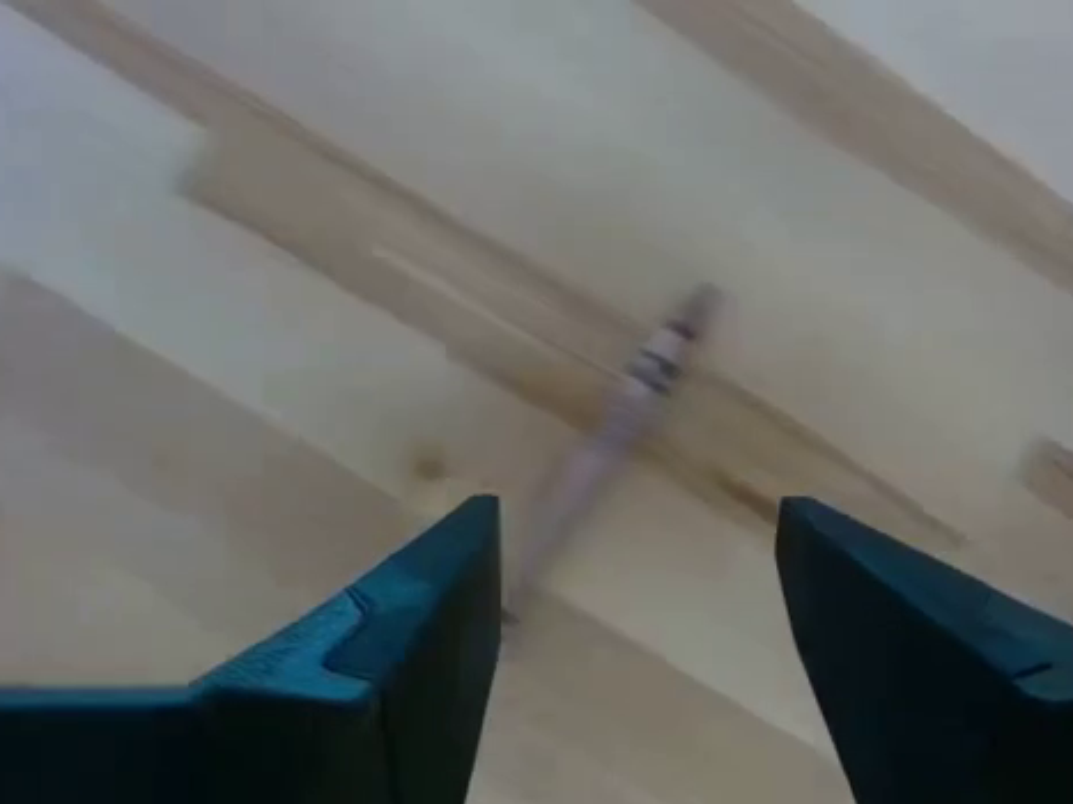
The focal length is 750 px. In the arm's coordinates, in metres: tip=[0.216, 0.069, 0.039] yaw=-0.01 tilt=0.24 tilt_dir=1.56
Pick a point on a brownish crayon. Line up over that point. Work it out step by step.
Brownish crayon: pixel (628, 414)
Going straight down, the gripper lands at: (636, 469)
Gap right in the image ≈ -0.002 m
Gap up in the image ≈ 0.012 m
Image right, in the arm's axes = (cos(yaw), sin(yaw)) = (cos(-0.01), sin(-0.01)) = (1.000, -0.010)
Image up, in the arm's axes = (-sin(yaw), cos(yaw)) = (0.010, 1.000)
Move = gap right × image right + gap up × image up = -0.002 × (1.000, -0.010) + 0.012 × (0.010, 1.000) = (-0.002, 0.012) m
New position = tip + move = (0.216, 0.069) + (-0.002, 0.012) = (0.214, 0.081) m
Distance to move = √((-0.002)² + 0.012²) = 0.012 m
Lined up before the move (within 0.02 m)? 0.012 < 0.02, so yes
